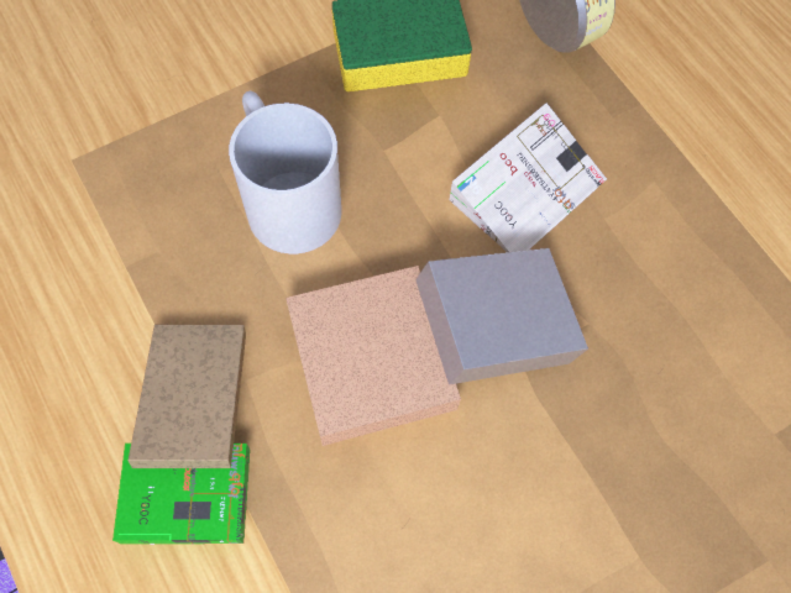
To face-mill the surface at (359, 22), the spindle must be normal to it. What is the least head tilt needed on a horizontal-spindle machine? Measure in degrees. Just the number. 90
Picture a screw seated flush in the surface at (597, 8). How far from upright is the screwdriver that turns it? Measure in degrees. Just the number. 61
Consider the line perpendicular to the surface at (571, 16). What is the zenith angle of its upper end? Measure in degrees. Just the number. 90
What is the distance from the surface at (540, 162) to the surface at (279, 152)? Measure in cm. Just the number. 19.2
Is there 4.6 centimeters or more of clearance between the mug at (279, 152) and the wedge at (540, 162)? yes
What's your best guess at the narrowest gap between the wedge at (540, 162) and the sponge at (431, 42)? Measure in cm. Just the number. 7.0
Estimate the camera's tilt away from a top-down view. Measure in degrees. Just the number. 23
